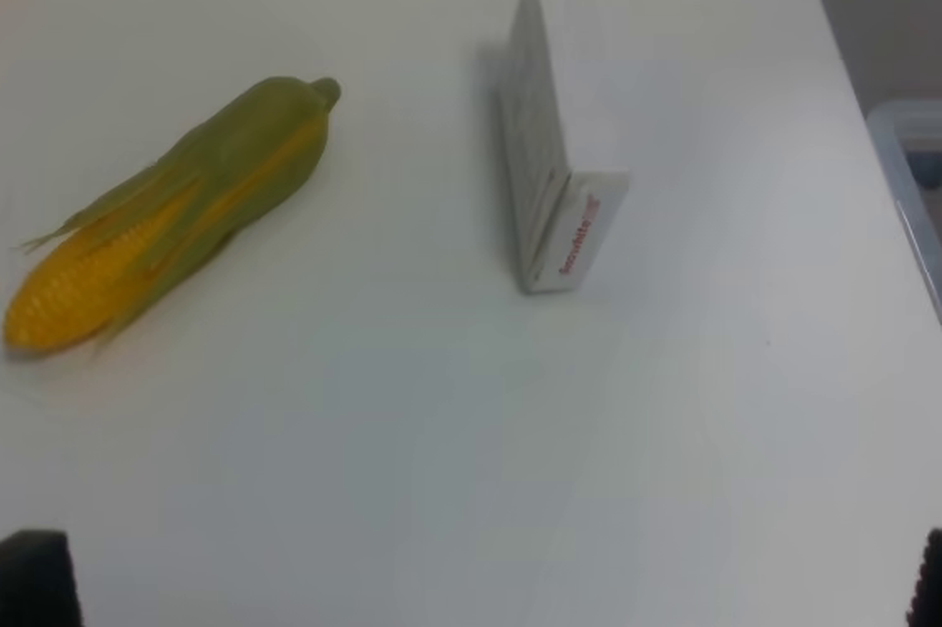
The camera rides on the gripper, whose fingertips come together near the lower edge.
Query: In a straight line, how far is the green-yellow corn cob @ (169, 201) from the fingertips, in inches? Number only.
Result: 14.3
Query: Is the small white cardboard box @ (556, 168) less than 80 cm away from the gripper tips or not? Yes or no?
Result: Yes.
